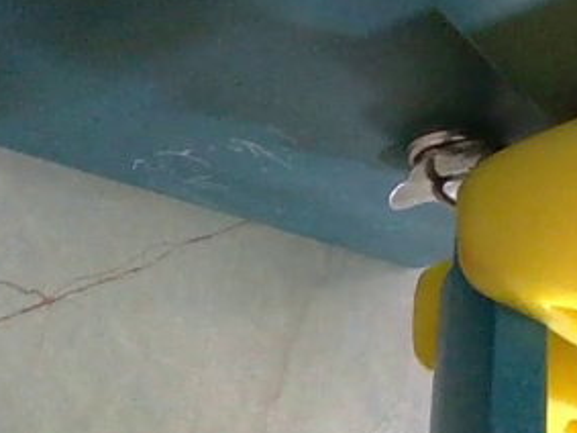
which farther the spot at pixel (149, 368) or the spot at pixel (264, 311)	The spot at pixel (264, 311)
range to the spot at pixel (298, 211)	15cm
the spot at pixel (278, 376) camera range	15cm
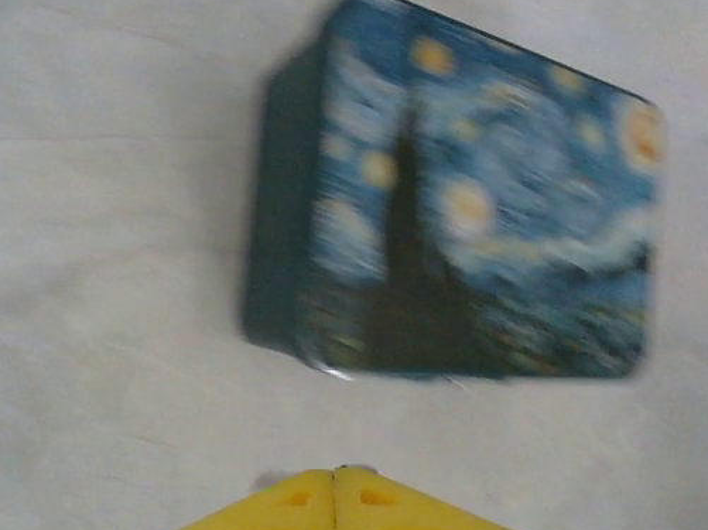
which farther the spot at pixel (245, 409) or the spot at pixel (86, 448)	The spot at pixel (245, 409)
range to the spot at pixel (250, 197)	24cm
the spot at pixel (118, 57) camera range	22cm
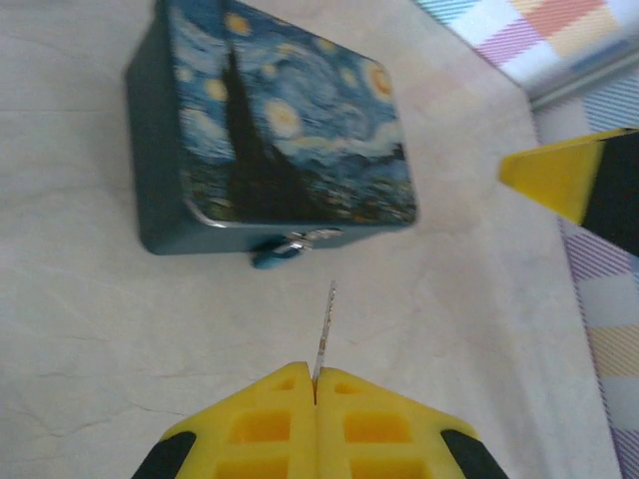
which farther the spot at pixel (215, 41) or the spot at pixel (217, 265)	The spot at pixel (217, 265)
range to the spot at pixel (79, 464)	18cm
the spot at pixel (620, 152) camera range	15cm
